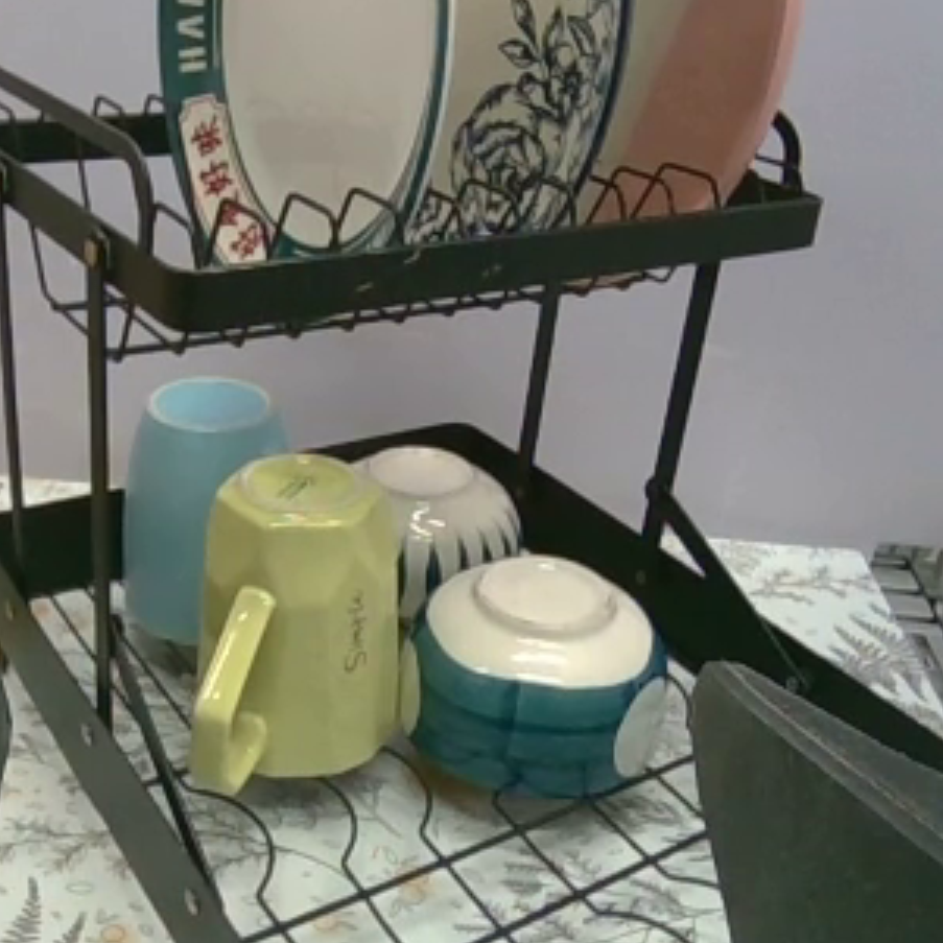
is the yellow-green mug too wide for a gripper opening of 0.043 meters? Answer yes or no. yes
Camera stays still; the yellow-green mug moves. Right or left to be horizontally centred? right
